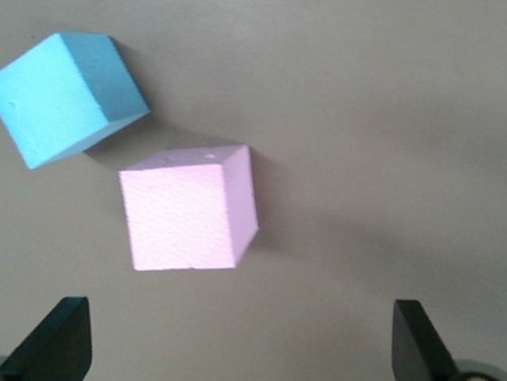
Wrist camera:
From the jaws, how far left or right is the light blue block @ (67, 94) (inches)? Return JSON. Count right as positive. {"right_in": -4}
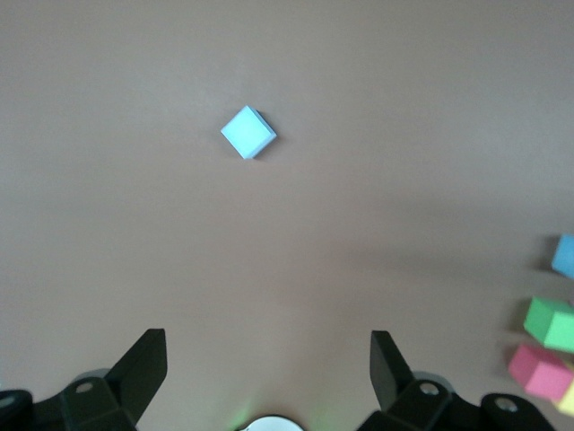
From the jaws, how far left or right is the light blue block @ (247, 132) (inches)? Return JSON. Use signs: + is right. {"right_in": -2}
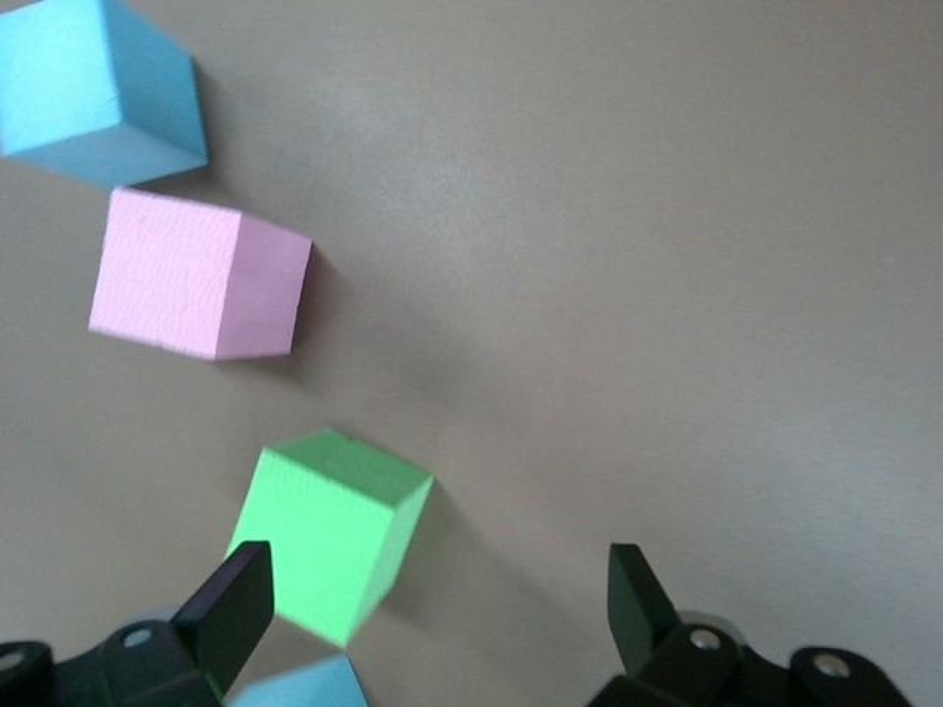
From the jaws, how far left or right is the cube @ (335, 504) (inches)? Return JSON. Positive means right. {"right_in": -2}
